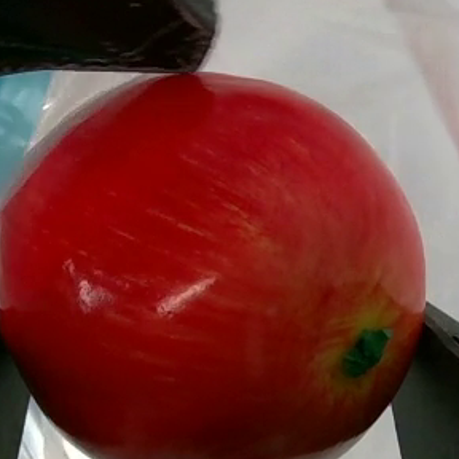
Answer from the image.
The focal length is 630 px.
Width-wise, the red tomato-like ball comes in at 7.2 cm.
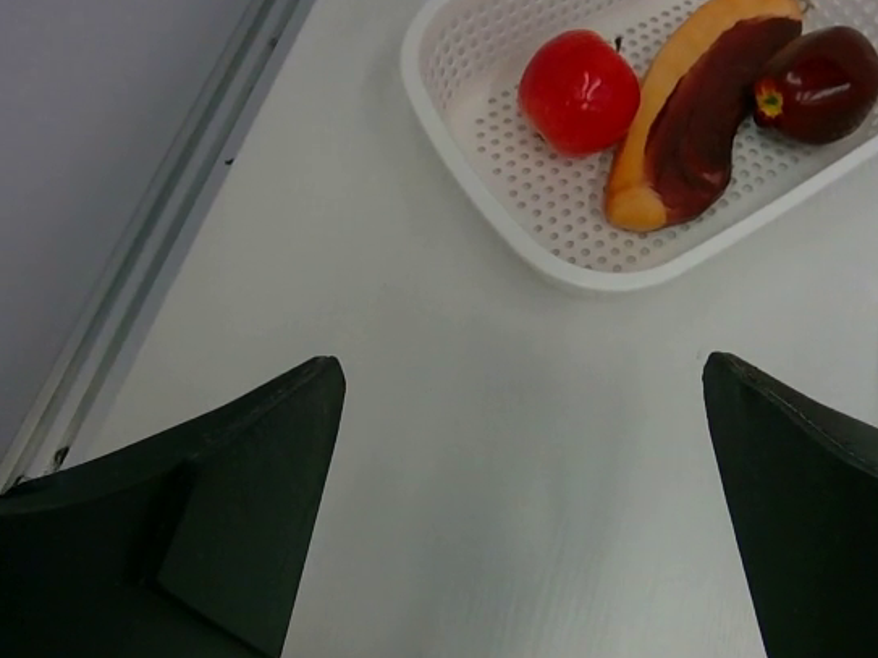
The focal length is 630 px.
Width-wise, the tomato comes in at 7.8 cm.
